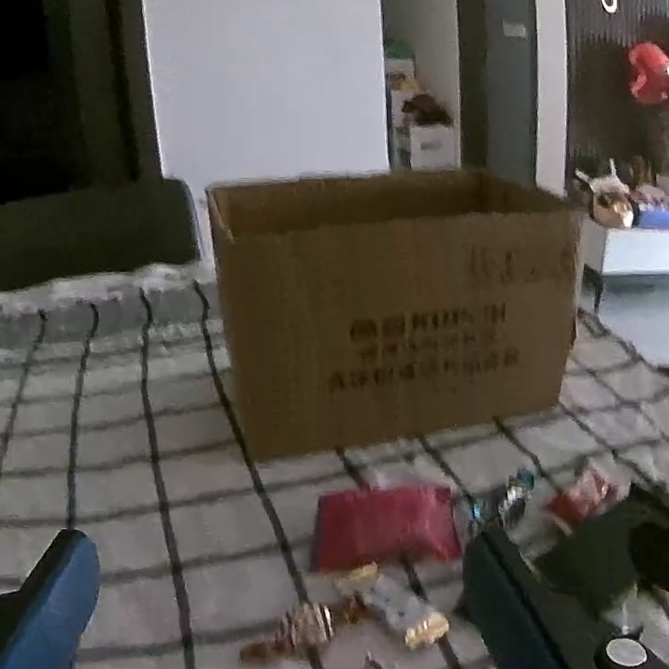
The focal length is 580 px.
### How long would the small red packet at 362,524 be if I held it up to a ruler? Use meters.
0.077

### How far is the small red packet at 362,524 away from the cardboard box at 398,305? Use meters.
0.126

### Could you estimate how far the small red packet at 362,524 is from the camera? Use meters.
0.293

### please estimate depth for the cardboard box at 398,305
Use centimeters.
32.4

